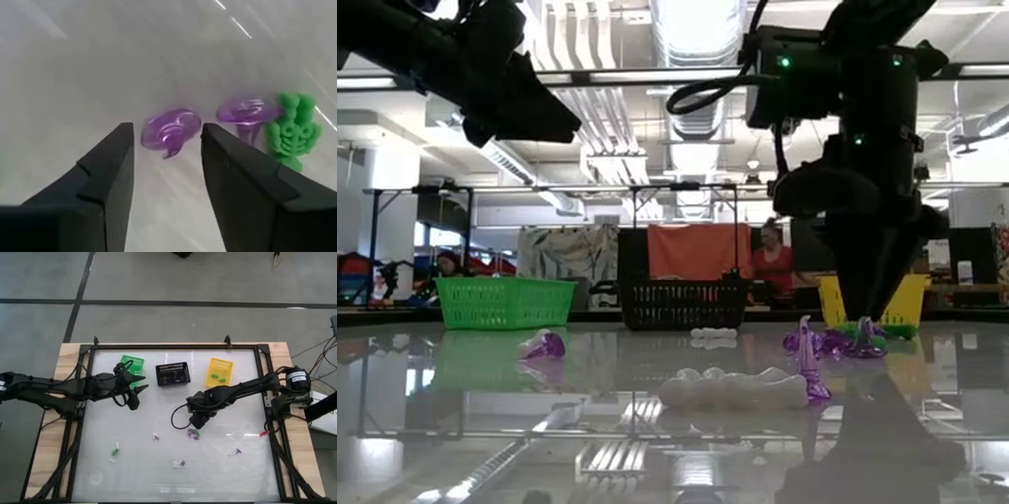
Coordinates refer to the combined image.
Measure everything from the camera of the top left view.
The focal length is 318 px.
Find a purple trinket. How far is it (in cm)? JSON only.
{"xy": [170, 130], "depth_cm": 12.2}
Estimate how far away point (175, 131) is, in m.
0.12
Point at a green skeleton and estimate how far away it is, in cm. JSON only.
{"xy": [293, 133], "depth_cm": 11.3}
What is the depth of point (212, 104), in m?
0.12
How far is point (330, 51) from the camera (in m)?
0.12
